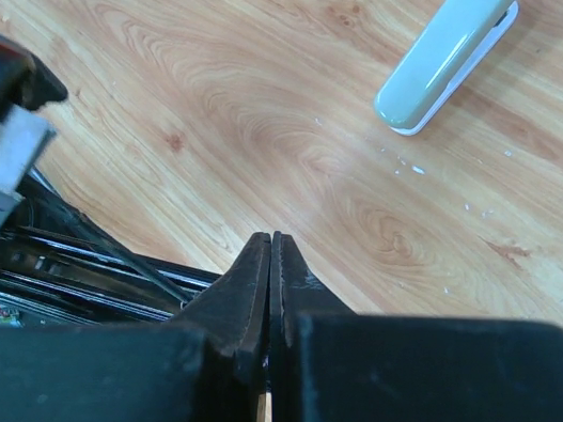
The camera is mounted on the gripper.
**How far off is pixel (495, 84) from whoever took this picture?**
28.6 cm

**What depth would a depth sensor at the camera report for pixel (344, 141)?**
32.4 cm

**Checking: how far is pixel (11, 130) from my camera right now?**
6.6 cm

**Find the real distance, not the image one, between pixel (409, 158) and pixel (165, 64).**
22.6 cm

